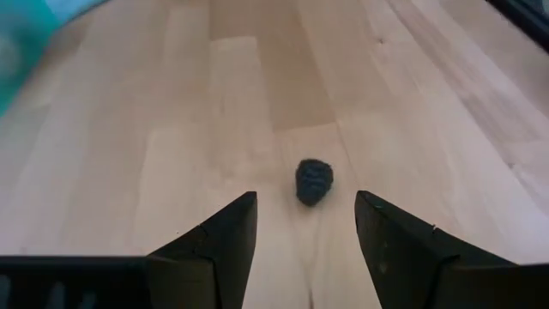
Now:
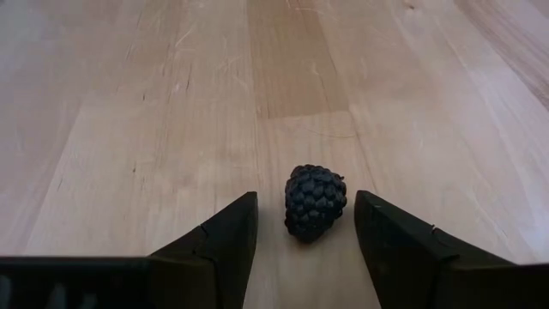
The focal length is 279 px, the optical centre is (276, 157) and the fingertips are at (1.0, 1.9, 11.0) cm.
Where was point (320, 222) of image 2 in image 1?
[317, 192]
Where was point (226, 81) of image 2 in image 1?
[250, 105]
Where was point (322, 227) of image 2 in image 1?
[319, 195]
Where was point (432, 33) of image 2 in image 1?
[396, 61]
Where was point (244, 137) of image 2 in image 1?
[265, 144]
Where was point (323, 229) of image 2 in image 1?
[320, 197]
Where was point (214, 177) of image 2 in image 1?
[247, 170]
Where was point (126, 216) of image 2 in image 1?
[194, 198]
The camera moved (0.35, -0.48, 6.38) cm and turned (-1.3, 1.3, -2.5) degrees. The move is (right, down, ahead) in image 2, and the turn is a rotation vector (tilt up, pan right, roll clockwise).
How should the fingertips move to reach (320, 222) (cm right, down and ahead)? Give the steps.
Match in image 1: (317, 192)
Lens distortion: small
Without the rotation = (317, 192) rotated by (1.3, -1.3, 2.5) degrees = (309, 187)
Shift in y = 187 − 222 = -35 px
Pixels from centre = 187 − 157 = 30 px
Depth = (focal length × move down − pixels from centre × move ahead) ÷ shift = (279 × (-0.48) − 30 × 6.38) ÷ (-35) = (-133.92 − 191.4) ÷ (-35) = -325.32 ÷ (-35) = 9.3 cm
Right of the camera = (x − centre x) × depth ÷ focal length = (320 − 276) × 9.3 ÷ 279 = 1.5 cm
Down from the camera = (y − centre y) × depth ÷ focal length = (222 − 157) × 9.3 ÷ 279 = 2.2 cm
Offset = (right, down, depth) − fingertips = (1.5, 2.2, 9.3) − (1.0, 1.9, 11.0) = (0.5, 0.3, -1.7) cm
Would the fingertips close on that exact spot? yes
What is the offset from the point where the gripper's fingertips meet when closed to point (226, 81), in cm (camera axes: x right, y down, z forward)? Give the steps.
Match in image 1: (250, 105)
Lens distortion: small
Without the rotation = (250, 105) rotated by (1.3, -1.3, 2.5) degrees = (246, 97)
Shift in x = 246 − 226 = 20 px
Pixels from centre = 246 − 276 = -30 px
Depth = (focal length × move right − pixels from centre × move ahead) ÷ shift = (279 × 0.35 − (-30) × 6.38) ÷ 20 = (97.65 − (-191.4)) ÷ 20 = 289.05 ÷ 20 = 14.5 cm
Right of the camera = (x − centre x) × depth ÷ focal length = (226 − 276) × 14.5 ÷ 279 = -2.6 cm
Down from the camera = (y − centre y) × depth ÷ focal length = (81 − 157) × 14.5 ÷ 279 = -3.9 cm
Offset = (right, down, depth) − fingertips = (-2.6, -3.9, 14.5) − (1.0, 1.9, 11.0) = (-3.6, -5.8, 3.5) cm
Would the fingertips close on that exact spot? no
